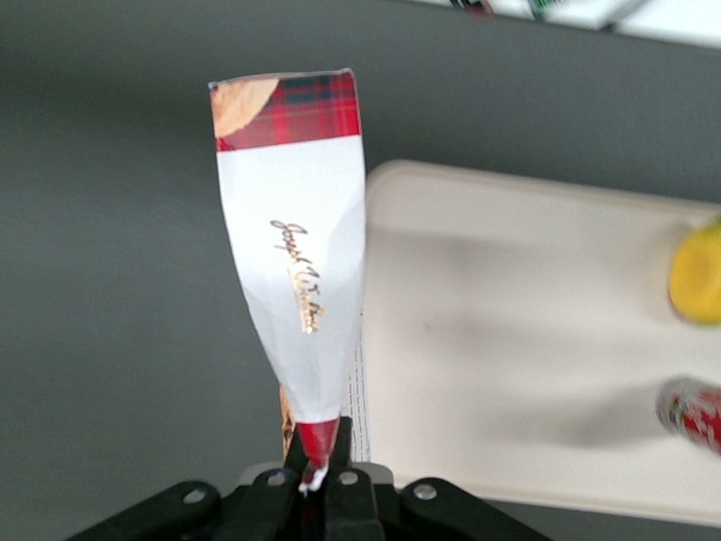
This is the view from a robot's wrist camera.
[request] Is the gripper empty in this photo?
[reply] No, it is holding a packet.
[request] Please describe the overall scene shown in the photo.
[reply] A black gripper holds a mostly white packet with red and tartan decoration at its top, above a grey surface. To the right is a cream-coloured tray holding a yellow object and a red and silver can, both partly cut off by the edge of the photo. Part of another bright white area with some items is visible at the top right.
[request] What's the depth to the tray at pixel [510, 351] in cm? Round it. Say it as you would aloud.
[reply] Forty centimetres.
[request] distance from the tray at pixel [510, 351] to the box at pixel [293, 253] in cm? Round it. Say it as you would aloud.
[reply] Thirty-two centimetres.
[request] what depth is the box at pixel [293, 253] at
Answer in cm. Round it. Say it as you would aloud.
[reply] Twelve centimetres.
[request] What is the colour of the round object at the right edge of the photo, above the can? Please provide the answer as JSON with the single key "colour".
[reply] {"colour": "yellow"}
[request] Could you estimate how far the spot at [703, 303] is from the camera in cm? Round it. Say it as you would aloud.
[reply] Thirty-eight centimetres.
